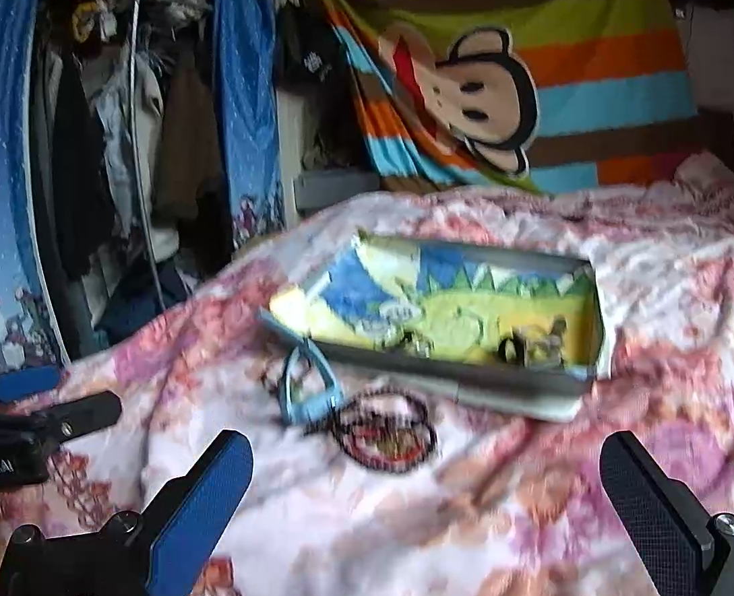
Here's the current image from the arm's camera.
Where along the depth axis is the shallow tray at column 592, row 293, counting from the camera? [m]
Write "unknown" for anything that's not in the picture. -> roughly 0.446 m
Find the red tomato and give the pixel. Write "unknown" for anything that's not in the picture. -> unknown
distance from the point at column 373, row 283 to the point at column 639, row 283? [m] -> roughly 0.436 m
Identify whichever of the point at column 172, row 393 and the point at column 482, row 474 lies farther from the camera. -> the point at column 172, row 393
